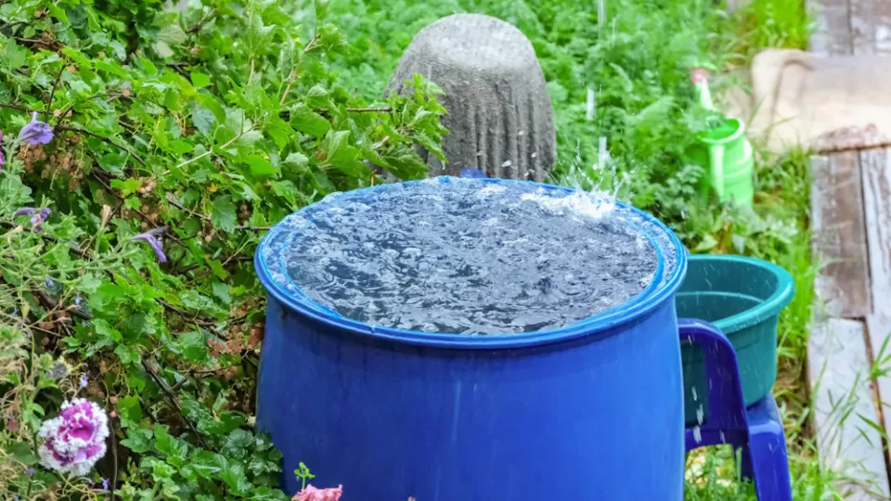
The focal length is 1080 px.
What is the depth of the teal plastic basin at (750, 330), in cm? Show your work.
Endpoints: (701, 254), (701, 423)
Actual span ≈ 39.3 cm
Span in pixels = 423 - 254 = 169 px
Distance from the camera = focal length × actual span / span in pixels = 1080 × 39.3 / 169 = 251.1 cm
